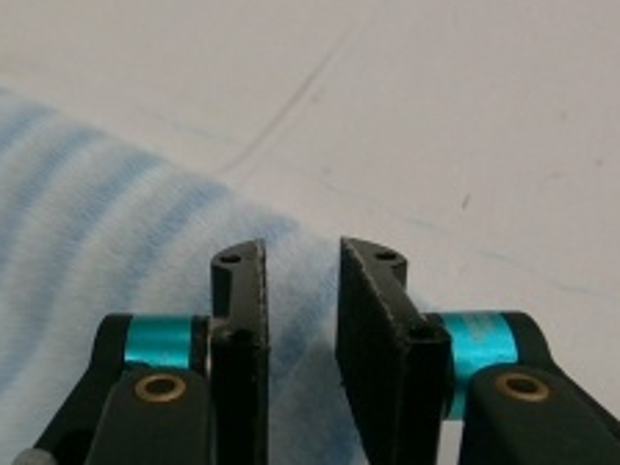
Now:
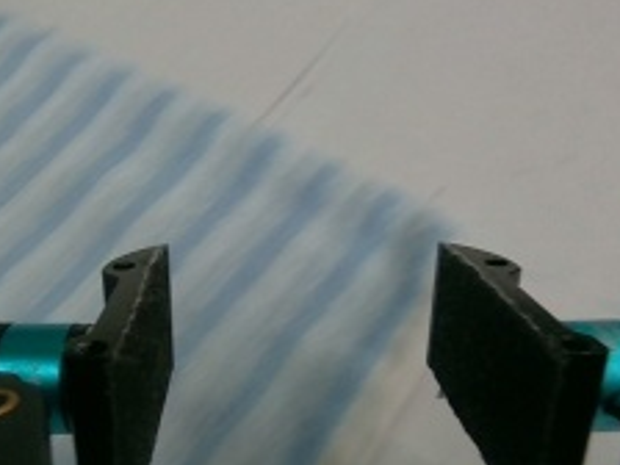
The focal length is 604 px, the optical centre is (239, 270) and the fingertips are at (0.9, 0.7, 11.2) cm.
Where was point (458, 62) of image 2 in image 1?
[471, 64]
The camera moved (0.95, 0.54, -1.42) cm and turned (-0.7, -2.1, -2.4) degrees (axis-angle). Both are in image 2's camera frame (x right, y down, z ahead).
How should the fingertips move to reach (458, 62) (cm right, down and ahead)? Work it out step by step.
Same point in image 1: (471, 64)
Lens distortion: small
With the camera's turn undone = (471, 64) rotated by (0.7, 2.1, 2.4) degrees = (507, 63)
Shift in x = 507 - 458 = 49 px
Pixels from centre = 507 - 239 = 268 px
Depth = (focal length * move right - pixels from centre * move ahead) / shift = (604 * 0.95 - 268 * (-1.42)) / 49 = (573.8 - (-380.56)) / 49 = 954.36 / 49 = 19.5 cm
Right of the camera = (x - centre x) * depth / focal length = (458 - 239) * 19.5 / 604 = 7.1 cm
Down from the camera = (y - centre y) * depth / focal length = (62 - 270) * 19.5 / 604 = -6.7 cm
Offset = (right, down, depth) - fingertips = (7.1, -6.7, 19.5) - (0.9, 0.7, 11.2) = (6.2, -7.4, 8.3) cm
Between the fingers? no
